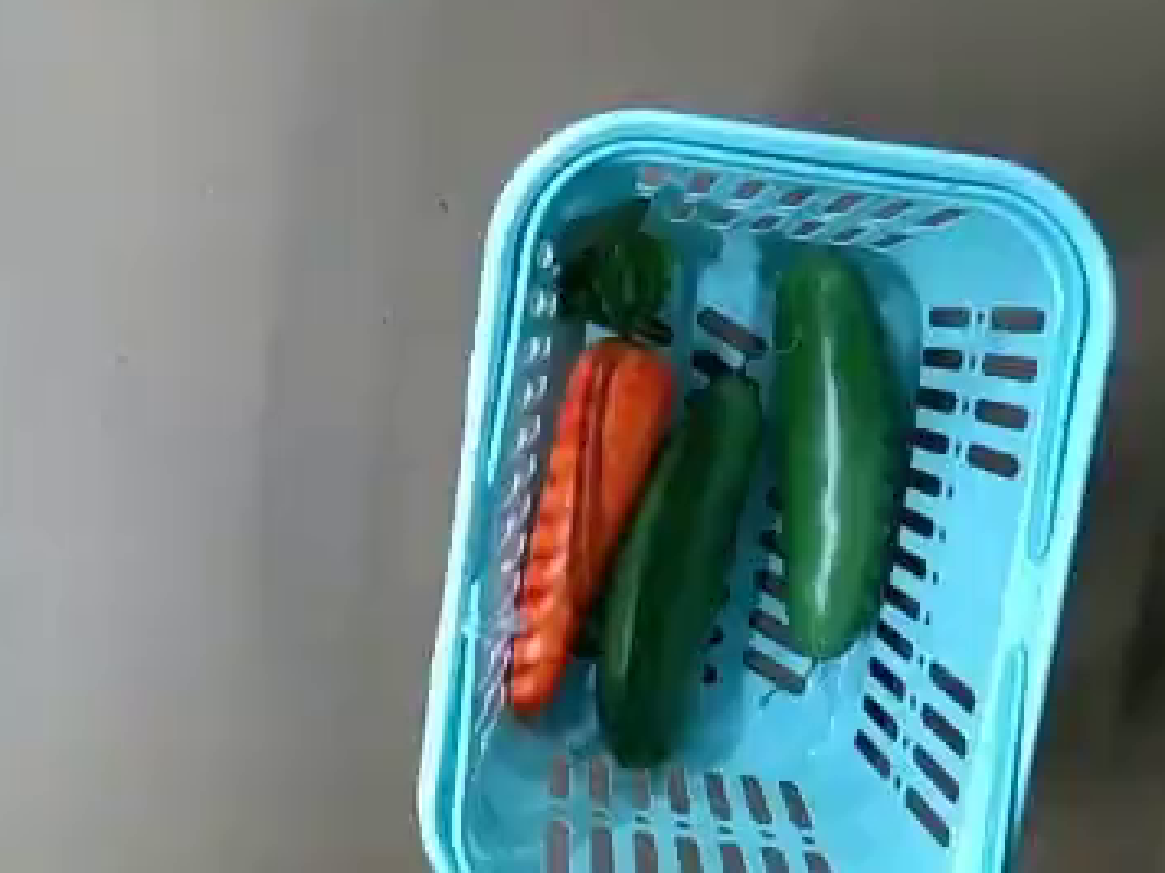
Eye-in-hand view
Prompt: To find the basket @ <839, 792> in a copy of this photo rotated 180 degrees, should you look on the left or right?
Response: left

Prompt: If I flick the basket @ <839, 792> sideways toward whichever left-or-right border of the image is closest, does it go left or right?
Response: right

